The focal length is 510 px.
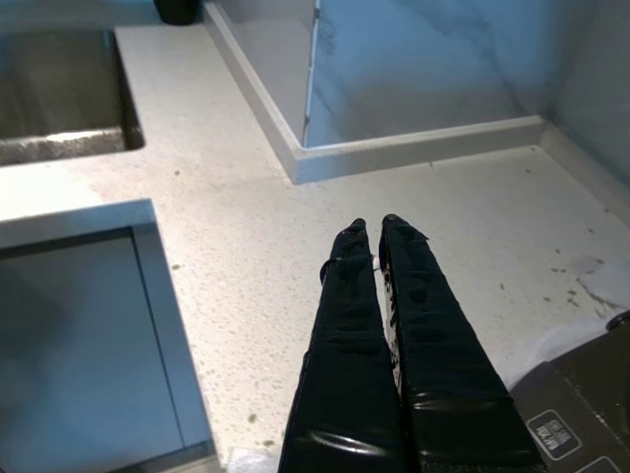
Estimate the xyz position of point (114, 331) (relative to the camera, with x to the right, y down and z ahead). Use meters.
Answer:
(-0.300, 0.143, 0.779)

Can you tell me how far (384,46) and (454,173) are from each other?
0.684ft

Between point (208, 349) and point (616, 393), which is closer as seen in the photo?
point (616, 393)

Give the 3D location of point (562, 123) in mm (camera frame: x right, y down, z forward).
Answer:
(368, -167, 744)

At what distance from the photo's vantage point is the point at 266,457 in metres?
0.396

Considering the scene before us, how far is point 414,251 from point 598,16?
0.707 metres

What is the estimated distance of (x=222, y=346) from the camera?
484 mm

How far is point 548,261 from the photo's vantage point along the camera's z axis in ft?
1.971

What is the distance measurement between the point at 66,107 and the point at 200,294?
658mm

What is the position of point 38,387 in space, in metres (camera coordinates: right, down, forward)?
(-0.430, 0.236, 0.806)

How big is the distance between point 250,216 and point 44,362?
42.1 centimetres

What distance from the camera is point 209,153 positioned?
2.257 feet

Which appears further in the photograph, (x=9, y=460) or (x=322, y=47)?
(x=9, y=460)

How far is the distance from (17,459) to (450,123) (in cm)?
93.2

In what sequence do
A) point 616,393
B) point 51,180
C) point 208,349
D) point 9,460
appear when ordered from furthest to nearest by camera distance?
point 9,460 → point 51,180 → point 208,349 → point 616,393

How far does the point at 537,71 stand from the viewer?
0.700 meters

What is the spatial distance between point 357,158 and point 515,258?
0.235 m

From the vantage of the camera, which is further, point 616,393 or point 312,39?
point 312,39

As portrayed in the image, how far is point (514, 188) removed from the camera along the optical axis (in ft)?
2.274

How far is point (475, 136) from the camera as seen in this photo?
72.2cm

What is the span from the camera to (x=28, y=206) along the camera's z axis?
0.593m

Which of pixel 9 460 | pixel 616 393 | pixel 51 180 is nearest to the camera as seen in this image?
pixel 616 393

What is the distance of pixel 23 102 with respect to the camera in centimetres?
96.0
